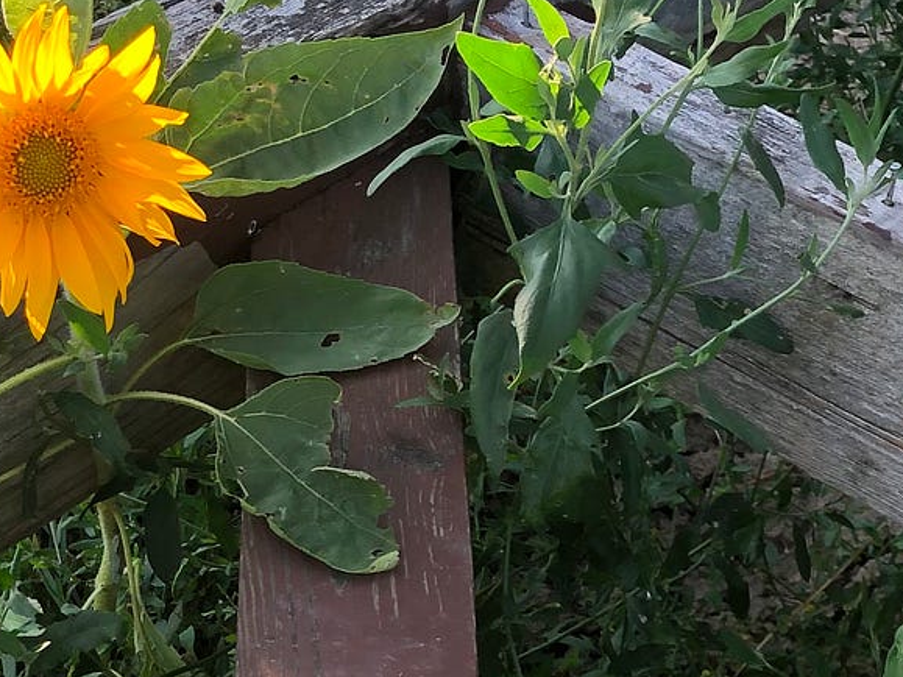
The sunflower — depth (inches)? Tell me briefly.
I'd estimate 43.2 inches.
